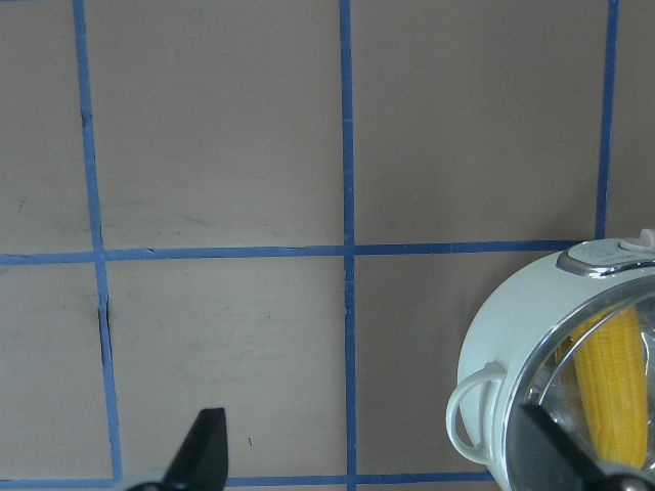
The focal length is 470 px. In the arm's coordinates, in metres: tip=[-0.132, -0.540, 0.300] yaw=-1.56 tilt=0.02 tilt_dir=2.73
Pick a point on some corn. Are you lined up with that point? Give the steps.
Corn: at (610, 365)
Spot straight below the gripper: (345, 269)
Gap right in the picture ≈ 0.206 m
Gap up in the picture ≈ -0.063 m
Picture right, in the arm's axes = (cos(yaw), sin(yaw)) = (cos(-1.56), sin(-1.56)) = (0.011, -1.000)
Picture up, in the arm's axes = (-sin(yaw), cos(yaw)) = (1.000, 0.011)
Move = gap right × picture right + gap up × picture up = 0.206 × (0.011, -1.000) + (-0.063) × (1.000, 0.011) = (-0.061, -0.207) m
New position = tip + move = (-0.132, -0.540) + (-0.061, -0.207) = (-0.193, -0.747) m
Distance to move = √((-0.061)² + (-0.207)²) = 0.216 m
Lined up (within 0.02 m)? 0.216 ≥ 0.02, so no
